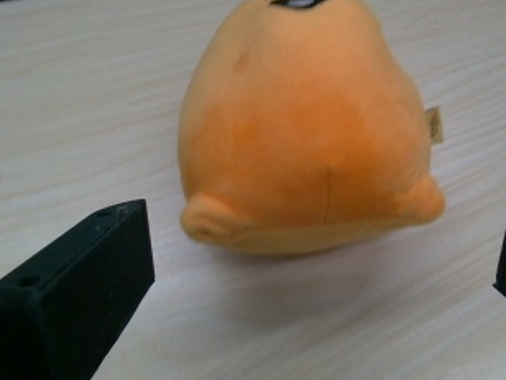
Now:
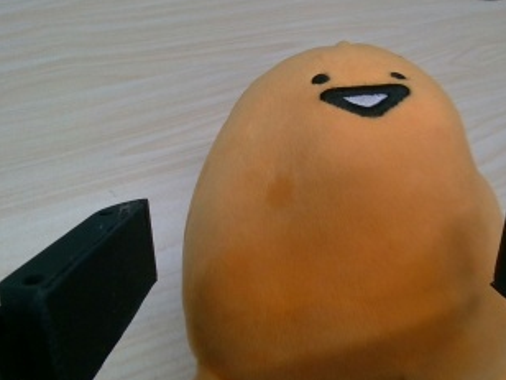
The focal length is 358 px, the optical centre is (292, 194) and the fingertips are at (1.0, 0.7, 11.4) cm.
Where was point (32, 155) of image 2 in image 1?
[58, 108]
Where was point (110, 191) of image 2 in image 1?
[123, 130]
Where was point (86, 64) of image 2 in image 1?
[99, 42]
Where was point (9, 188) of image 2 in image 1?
[40, 131]
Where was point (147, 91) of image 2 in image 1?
[149, 59]
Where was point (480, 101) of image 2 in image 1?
[432, 54]
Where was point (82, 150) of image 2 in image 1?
[99, 103]
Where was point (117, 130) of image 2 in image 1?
[126, 88]
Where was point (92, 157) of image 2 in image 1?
[107, 107]
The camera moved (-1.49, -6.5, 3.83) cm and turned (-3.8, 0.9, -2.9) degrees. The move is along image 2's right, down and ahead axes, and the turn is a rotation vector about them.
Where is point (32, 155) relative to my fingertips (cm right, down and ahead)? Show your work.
Same point in image 1: (58, 108)
Lens distortion: small
With the camera's turn undone = (58, 108) rotated by (3.8, -0.9, 2.9) degrees = (51, 69)
Shift in y = 69 - 155 = -86 px
Pixels from centre = 69 - 194 = -125 px
Depth = (focal length × move down - pixels from centre × move ahead) / shift = (358 × (-6.5) - (-125) × 3.83) / (-86) = (-2327 - (-478.75)) / (-86) = -1848.25 / (-86) = 21.5 cm
Right of the camera ≈ -15.9 cm
Down from the camera ≈ -2.4 cm
Offset = (right, down, depth) - fingertips = (-15.9, -2.4, 21.5) - (1.0, 0.7, 11.4) = (-16.9, -3.1, 10.1) cm
If I closed now, would that point be between the fingertips? no
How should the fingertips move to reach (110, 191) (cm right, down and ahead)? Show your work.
Same point in image 1: (123, 130)
Lens distortion: small
With the camera's turn undone = (123, 130) rotated by (3.8, -0.9, 2.9) degrees = (118, 96)
Shift in y = 96 - 191 = -95 px
Pixels from centre = 96 - 194 = -98 px
Depth = (focal length × move down - pixels from centre × move ahead) / shift = (358 × (-6.5) - (-98) × 3.83) / (-95) = (-2327 - (-375.34)) / (-95) = -1951.66 / (-95) = 20.5 cm
Right of the camera = (x - centre x) × depth / focal length = (110 - 292) × 20.5 / 358 = -10.4 cm
Down from the camera = (y - centre y) × depth / focal length = (191 - 194) × 20.5 / 358 = -0.2 cm
Offset = (right, down, depth) - fingertips = (-10.4, -0.2, 20.5) - (1.0, 0.7, 11.4) = (-11.4, -0.9, 9.1) cm
If I closed now, would that point be between the fingertips? no
